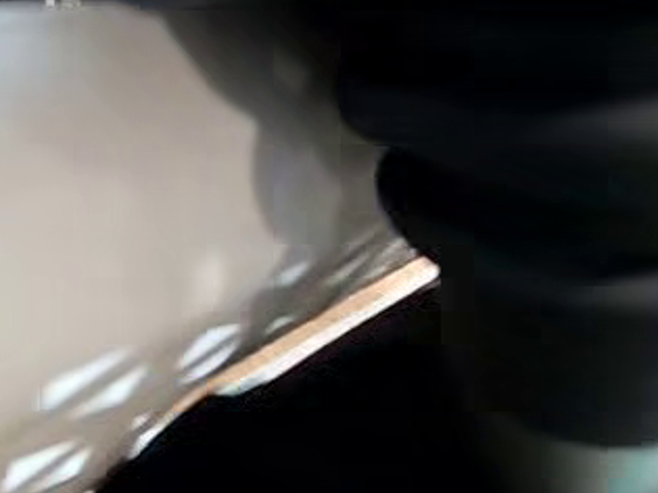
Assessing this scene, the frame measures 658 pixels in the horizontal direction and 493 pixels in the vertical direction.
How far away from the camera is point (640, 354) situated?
0.066 m

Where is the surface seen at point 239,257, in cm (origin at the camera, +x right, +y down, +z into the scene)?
(-1.0, 0.1, 7.2)

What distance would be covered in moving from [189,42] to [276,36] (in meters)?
0.011

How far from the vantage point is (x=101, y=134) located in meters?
0.057

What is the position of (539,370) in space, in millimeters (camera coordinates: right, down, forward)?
(22, 13, 72)

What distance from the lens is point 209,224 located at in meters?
0.067

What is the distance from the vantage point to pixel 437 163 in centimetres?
6.5

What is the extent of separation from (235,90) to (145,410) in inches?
1.69

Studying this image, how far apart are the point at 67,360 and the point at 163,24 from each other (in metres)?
0.034

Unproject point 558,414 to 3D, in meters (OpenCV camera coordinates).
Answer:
(0.025, 0.019, 0.076)

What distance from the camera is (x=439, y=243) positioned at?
0.069 meters

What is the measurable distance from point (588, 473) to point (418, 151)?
0.064 m

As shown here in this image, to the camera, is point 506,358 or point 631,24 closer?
point 631,24

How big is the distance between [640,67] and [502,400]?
40 millimetres

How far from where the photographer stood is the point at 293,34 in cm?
7.2

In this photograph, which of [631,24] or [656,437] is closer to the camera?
[631,24]

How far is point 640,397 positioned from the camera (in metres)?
0.070

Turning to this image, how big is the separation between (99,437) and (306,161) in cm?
4.3

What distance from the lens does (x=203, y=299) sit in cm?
7.1

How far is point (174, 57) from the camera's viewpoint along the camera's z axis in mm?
62
